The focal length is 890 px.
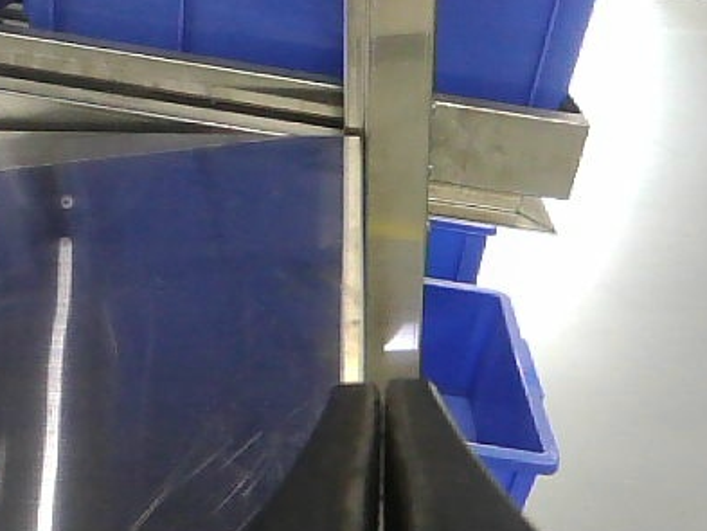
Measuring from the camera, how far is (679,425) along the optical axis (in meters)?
1.556

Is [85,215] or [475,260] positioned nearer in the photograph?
[85,215]

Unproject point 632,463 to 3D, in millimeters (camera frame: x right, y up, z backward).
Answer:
(458, -325, -1474)

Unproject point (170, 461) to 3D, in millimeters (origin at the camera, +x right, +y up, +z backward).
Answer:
(-69, -74, -343)

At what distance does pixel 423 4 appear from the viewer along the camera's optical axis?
0.604 m

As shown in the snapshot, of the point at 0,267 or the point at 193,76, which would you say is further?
the point at 193,76

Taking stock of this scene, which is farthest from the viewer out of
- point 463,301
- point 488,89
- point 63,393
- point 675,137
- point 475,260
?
point 675,137

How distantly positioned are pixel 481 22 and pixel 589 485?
37.08 inches

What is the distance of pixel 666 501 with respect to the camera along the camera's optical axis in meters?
1.395

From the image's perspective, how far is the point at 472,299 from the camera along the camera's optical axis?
1.261 metres

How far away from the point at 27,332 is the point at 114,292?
48 millimetres

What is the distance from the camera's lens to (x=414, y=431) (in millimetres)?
100

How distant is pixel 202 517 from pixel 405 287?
404 mm

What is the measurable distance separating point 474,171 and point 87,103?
306 mm

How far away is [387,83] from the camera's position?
63.3 cm

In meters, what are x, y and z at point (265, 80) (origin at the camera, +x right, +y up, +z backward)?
(-0.067, 0.141, -0.675)

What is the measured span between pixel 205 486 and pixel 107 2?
1.622ft

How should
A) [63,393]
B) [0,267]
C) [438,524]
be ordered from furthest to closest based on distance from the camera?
[0,267] > [63,393] > [438,524]

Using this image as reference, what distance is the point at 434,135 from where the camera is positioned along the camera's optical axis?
28.09 inches

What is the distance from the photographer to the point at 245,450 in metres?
0.349

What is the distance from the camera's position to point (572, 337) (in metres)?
1.793

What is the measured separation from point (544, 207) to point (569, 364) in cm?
101.3

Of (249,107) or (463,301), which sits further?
(463,301)
